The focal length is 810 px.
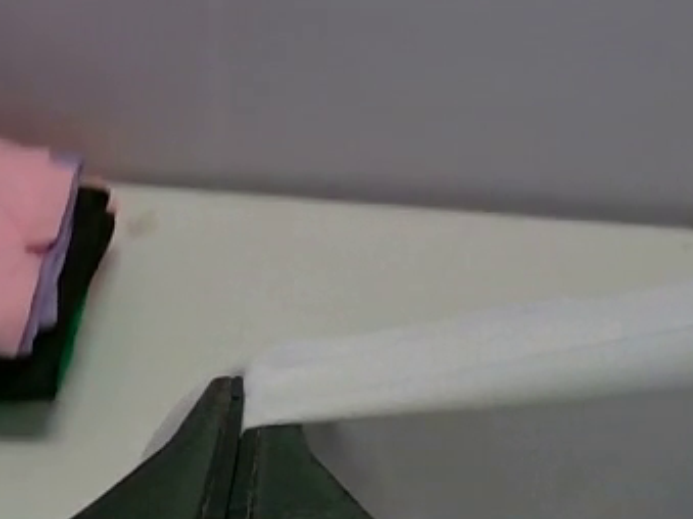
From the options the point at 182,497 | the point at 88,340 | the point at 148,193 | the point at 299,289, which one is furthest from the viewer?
the point at 148,193

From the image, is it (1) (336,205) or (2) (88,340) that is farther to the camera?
(1) (336,205)

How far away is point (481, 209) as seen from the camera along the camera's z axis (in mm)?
792

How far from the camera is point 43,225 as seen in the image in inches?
22.60

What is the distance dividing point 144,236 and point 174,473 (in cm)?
63.7

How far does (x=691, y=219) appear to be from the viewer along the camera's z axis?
0.805m

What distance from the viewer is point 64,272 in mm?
587

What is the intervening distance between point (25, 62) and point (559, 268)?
498 millimetres

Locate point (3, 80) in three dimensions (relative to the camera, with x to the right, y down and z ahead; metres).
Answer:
(-0.297, -0.155, 0.680)

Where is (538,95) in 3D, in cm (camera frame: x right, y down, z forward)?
(16.1, -13.8, 70.1)

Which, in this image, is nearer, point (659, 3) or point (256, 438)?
point (256, 438)

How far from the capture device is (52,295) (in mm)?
554

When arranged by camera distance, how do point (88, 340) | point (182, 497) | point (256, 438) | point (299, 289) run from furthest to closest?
point (299, 289)
point (88, 340)
point (256, 438)
point (182, 497)

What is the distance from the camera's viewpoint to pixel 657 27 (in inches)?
25.98

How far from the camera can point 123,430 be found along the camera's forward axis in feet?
1.870

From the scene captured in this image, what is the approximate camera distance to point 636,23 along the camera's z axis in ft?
2.158

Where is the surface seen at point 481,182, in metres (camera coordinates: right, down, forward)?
(0.124, -0.070, 0.768)

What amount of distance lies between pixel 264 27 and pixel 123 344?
27.7 cm

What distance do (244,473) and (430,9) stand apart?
59.5 cm

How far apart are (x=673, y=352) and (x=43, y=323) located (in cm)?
44.9

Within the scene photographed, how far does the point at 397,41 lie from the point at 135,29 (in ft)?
0.695

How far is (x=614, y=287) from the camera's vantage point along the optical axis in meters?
0.729

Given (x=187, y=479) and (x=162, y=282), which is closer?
(x=187, y=479)
